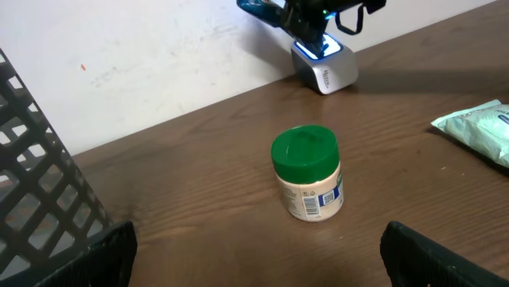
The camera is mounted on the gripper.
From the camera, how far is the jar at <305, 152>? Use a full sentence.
The distance from the camera to the jar is 24.6 cm.
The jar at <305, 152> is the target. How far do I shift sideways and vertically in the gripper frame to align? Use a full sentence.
The in-plane displacement from the gripper axis to the jar at <305, 152> amounts to 4.7 cm right and 4.4 cm down.
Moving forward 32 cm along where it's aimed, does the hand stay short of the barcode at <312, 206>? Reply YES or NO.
NO
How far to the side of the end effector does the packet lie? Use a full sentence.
Measured sideways from the fingers, the position of the packet is 24.0 cm right.
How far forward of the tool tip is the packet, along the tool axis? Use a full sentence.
The forward distance from the fingertips along the gripper's pointing direction to the packet is 18.9 cm.
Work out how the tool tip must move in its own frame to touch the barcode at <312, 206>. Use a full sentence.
Using the gripper's own axes, the move from the fingertips to the barcode at <312, 206> is 5.7 cm right, 10.0 cm down and 13.6 cm forward.
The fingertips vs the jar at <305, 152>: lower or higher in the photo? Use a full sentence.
In the photo, the fingertips appear lower than the jar at <305, 152>.
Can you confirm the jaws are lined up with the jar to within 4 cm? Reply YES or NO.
NO
